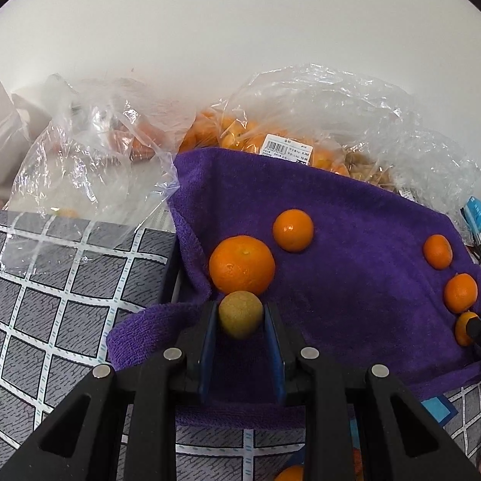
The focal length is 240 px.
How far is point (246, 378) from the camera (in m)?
0.114
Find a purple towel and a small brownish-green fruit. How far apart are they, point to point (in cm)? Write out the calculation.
Purple towel: at (358, 289), depth ≈ 16.6 cm
Small brownish-green fruit: at (241, 314), depth ≈ 10.7 cm
Offset across the image ≈ 9.2 cm
Depth offset = 16.6 - 10.7 = 5.9 cm
Total distance = √(offset across the image² + depth offset²) = √(9.2² + 5.9²) = 10.9 cm
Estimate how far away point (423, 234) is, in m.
0.228
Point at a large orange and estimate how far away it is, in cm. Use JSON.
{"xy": [242, 265], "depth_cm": 13.2}
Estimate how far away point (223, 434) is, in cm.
9.6
